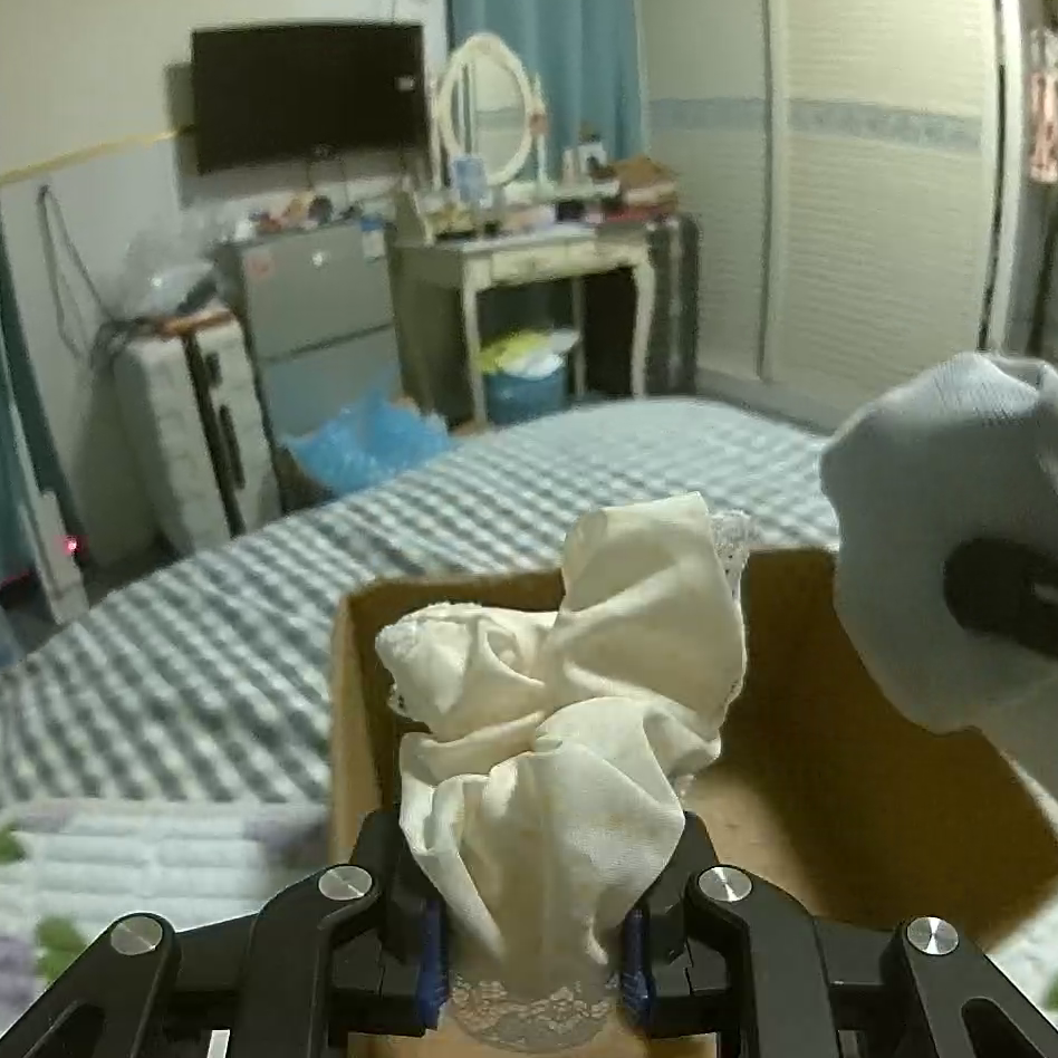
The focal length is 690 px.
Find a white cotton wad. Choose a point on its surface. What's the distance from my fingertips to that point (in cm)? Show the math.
Where the fingertips would meet: pixel (526, 759), depth ≈ 13.1 cm
White cotton wad: pixel (569, 723), depth ≈ 8.7 cm
Forward = object depth - fingertip depth = 8.7 - 13.1 = -4.4 cm
Right of the fingertips ≈ 0.6 cm
Down from the fingertips ≈ -1.6 cm
Distance = sqrt(forward^2 + right^2 + down^2) = sqrt((-4.4)^2 + 0.6^2 + (-1.6)^2) = 4.7 cm
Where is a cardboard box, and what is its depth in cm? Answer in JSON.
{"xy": [879, 824], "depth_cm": 25.3}
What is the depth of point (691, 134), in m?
2.154
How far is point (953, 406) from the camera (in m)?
0.115
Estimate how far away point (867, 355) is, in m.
2.030
